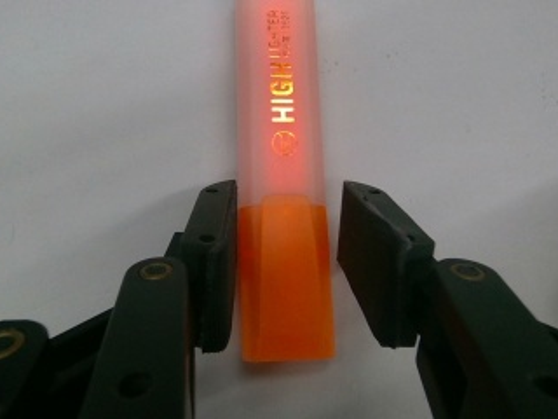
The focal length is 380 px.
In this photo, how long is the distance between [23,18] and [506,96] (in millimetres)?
166

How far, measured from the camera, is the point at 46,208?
10.7cm

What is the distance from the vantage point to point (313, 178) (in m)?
0.103

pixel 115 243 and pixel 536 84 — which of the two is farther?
pixel 536 84

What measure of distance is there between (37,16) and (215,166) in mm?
80

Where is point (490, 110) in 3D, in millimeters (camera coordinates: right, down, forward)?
(72, -34, 132)

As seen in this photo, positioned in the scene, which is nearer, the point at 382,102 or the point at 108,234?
the point at 108,234

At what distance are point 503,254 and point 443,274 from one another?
63mm

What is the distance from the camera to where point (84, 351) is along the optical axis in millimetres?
62

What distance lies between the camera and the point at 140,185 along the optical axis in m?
0.112

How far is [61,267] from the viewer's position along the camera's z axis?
0.342 feet

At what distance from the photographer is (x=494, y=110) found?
0.132 m

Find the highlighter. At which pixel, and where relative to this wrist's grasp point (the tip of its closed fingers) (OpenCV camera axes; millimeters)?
(283,175), offset (-4, -11, -9)

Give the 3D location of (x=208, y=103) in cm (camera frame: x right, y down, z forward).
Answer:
(-2.3, -3.4, 12.1)

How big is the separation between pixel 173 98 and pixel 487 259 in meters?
0.111

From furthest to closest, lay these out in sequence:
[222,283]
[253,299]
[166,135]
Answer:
[166,135] → [253,299] → [222,283]

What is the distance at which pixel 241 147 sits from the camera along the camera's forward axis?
0.109 meters

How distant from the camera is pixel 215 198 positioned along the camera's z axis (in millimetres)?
89
